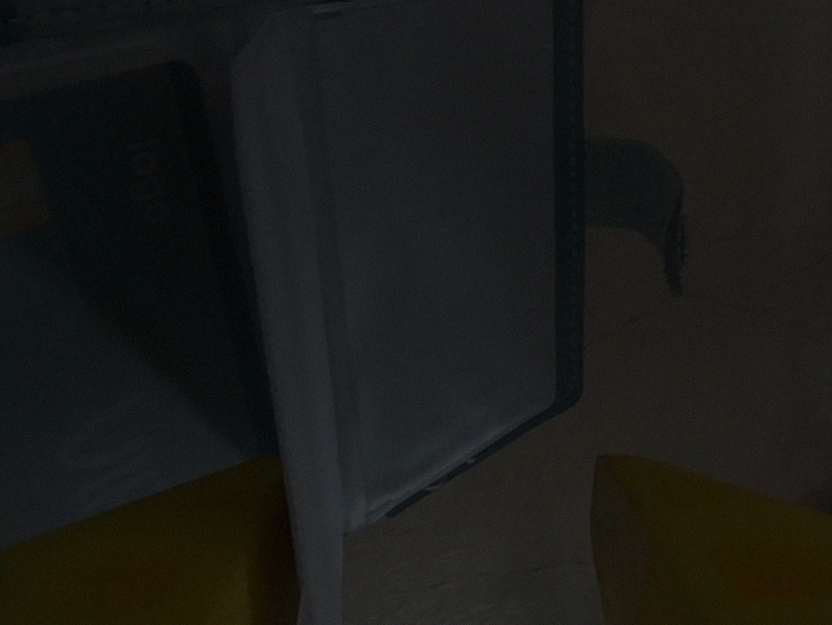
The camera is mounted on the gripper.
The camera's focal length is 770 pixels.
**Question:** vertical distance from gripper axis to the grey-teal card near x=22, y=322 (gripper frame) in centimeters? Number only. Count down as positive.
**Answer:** -1.6

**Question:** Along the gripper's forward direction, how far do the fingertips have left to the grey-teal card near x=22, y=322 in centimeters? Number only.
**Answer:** 1.4

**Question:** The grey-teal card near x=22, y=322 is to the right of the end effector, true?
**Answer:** No

